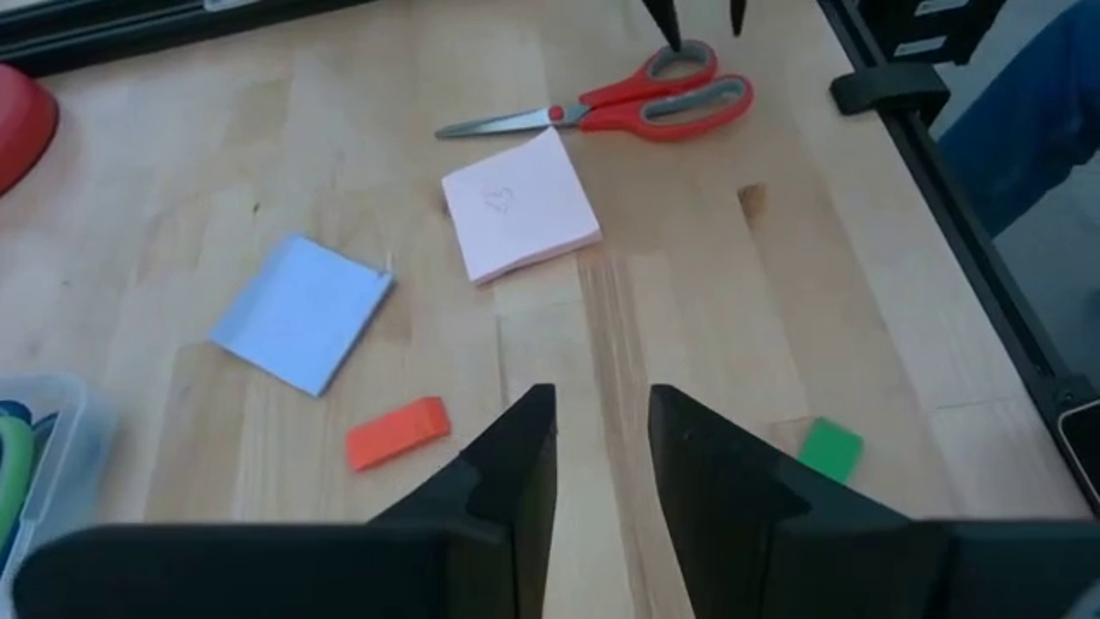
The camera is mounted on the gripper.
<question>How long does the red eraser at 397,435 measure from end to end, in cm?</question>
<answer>My estimate is 5.1cm.</answer>
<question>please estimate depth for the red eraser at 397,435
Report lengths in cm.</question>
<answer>About 26.8cm.</answer>
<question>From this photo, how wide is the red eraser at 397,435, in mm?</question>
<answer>Best guess: 21mm.</answer>
